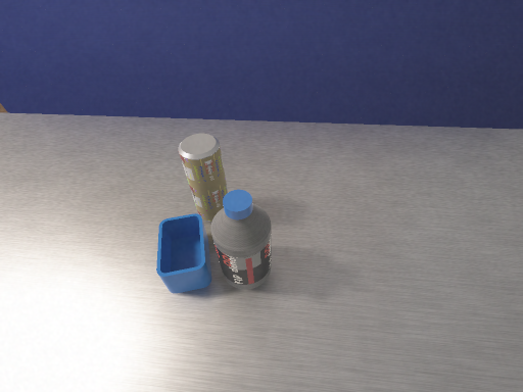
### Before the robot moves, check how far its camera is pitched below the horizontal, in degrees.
~47°

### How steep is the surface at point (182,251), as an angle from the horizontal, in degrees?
~0°

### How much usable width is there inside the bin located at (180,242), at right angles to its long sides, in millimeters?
~49 mm

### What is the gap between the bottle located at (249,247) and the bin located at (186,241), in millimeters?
~15 mm

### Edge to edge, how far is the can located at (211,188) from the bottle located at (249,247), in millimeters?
~56 mm

